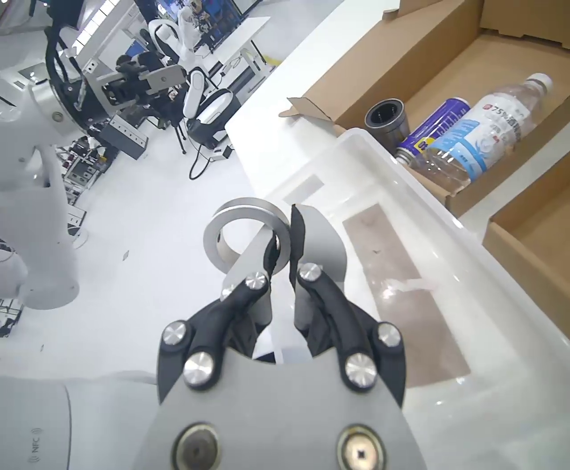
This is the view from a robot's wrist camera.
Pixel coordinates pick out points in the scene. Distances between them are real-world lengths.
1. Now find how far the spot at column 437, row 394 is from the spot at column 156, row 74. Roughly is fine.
It comes to 47 cm.
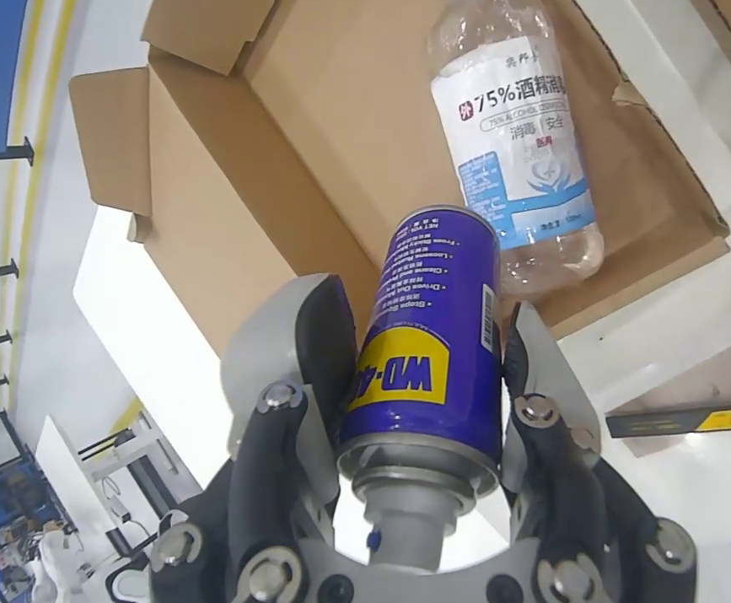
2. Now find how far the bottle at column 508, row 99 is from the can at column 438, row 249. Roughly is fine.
It comes to 9 cm.
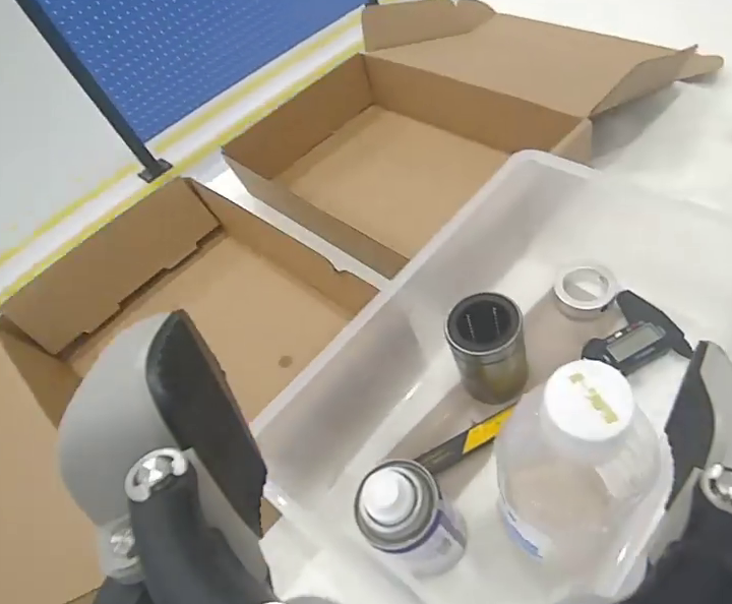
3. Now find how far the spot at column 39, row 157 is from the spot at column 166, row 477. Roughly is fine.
It comes to 258 cm.
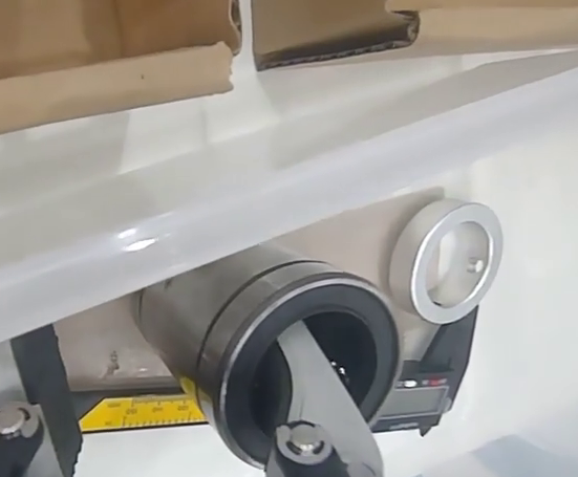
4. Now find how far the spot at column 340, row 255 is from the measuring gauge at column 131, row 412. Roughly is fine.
It comes to 10 cm.
